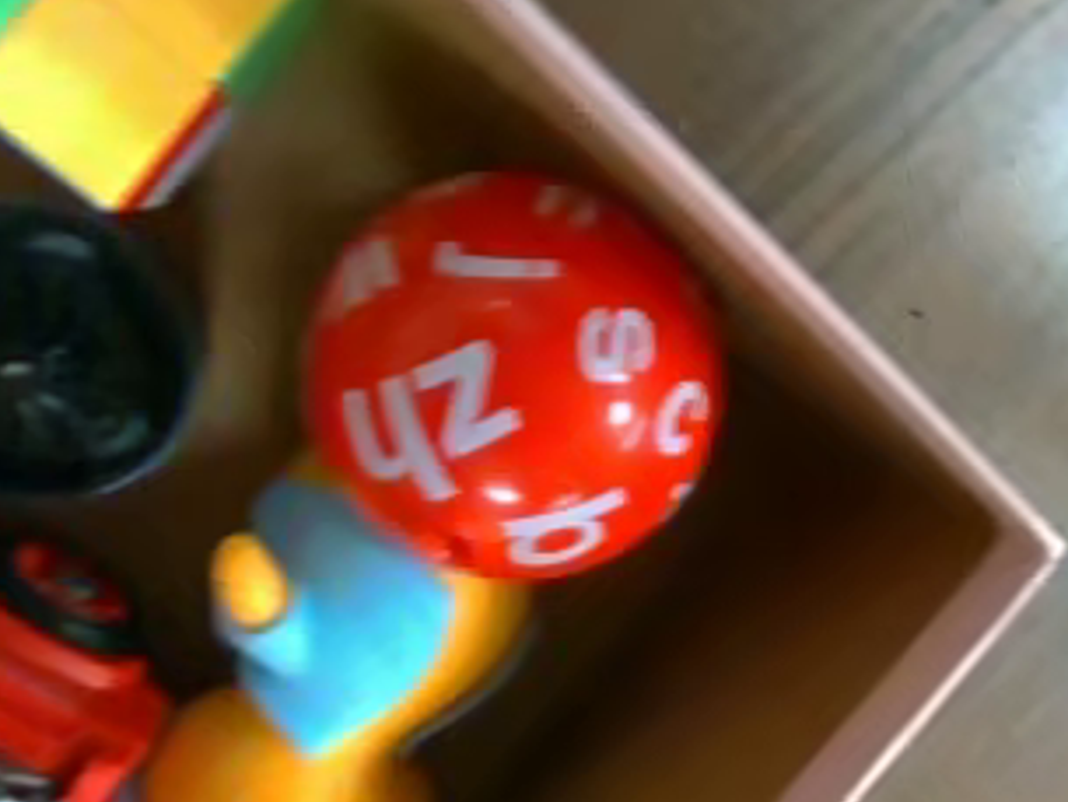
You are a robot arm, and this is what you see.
Estimate depth: the multicoloured cube @ (99, 15). No need to be exact. Use a full sentence. The multicoloured cube @ (99, 15) has a depth from the camera of 158 mm.
Is the width of the ball @ (512, 341) above 20 mm? Yes
What's the length of the vector from the multicoloured cube @ (99, 15) to the ball @ (512, 341)? No need to be exact. Use a full sentence. The estimated distance from the ball @ (512, 341) to the multicoloured cube @ (99, 15) is 76 mm.
